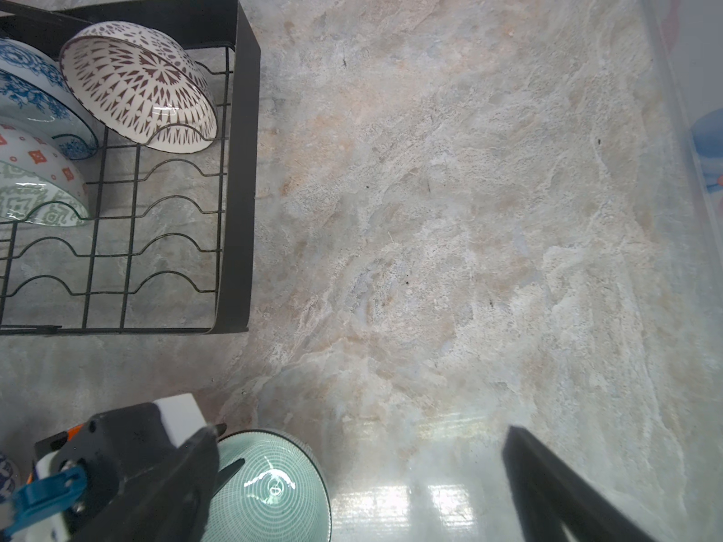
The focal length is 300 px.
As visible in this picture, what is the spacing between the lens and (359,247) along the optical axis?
298 millimetres

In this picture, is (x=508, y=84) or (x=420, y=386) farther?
(x=508, y=84)

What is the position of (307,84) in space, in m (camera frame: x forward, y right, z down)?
(0.330, -0.058, -0.190)

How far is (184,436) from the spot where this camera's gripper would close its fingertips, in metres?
0.103

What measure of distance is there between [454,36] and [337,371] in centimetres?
34.6

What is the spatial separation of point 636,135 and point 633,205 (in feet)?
0.218

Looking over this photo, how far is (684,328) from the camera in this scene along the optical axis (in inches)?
10.28

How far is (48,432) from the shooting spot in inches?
11.67

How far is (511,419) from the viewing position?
0.861 feet

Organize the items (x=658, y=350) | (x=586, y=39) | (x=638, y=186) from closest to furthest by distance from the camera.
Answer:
(x=658, y=350) < (x=638, y=186) < (x=586, y=39)

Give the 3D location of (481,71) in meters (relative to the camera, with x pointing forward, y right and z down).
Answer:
(0.314, 0.124, -0.194)

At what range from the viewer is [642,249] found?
0.274 m

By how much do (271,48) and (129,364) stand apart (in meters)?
0.347

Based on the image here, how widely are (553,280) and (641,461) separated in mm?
152

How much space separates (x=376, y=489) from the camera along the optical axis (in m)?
0.264

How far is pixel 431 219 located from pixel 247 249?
6.97 inches

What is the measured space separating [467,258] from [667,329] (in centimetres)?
17.7

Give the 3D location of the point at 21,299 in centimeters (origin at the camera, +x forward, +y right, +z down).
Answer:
(32.0, -35.8, 2.8)

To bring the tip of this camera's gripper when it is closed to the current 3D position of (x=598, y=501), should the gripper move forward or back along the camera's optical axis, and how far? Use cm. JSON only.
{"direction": "back", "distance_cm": 2.8}

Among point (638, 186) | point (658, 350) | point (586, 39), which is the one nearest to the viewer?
point (658, 350)

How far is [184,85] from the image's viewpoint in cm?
29.7

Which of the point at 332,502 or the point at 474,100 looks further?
the point at 474,100

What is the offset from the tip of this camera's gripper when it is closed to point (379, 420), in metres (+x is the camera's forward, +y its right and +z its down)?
(0.178, 0.017, 0.075)

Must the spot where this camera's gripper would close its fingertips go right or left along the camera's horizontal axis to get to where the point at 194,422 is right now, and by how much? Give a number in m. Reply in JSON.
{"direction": "left", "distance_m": 0.086}

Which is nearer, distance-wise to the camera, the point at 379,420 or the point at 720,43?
the point at 379,420

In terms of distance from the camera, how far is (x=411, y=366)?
276 millimetres

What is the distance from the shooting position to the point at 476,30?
1.057 feet
